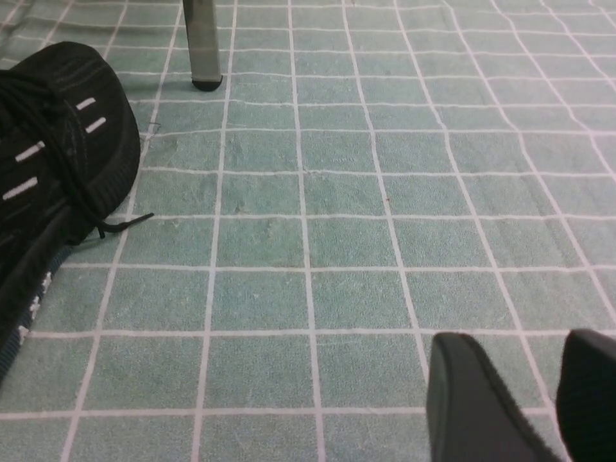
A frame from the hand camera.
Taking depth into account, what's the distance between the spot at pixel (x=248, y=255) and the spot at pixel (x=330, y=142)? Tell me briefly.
About 12.0 cm apart.

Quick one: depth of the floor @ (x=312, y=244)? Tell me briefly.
That's 32.5 cm.

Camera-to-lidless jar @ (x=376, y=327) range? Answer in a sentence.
I can't tell, because I don't see any lidless jar.

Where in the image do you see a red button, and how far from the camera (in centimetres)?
I don't see a red button.

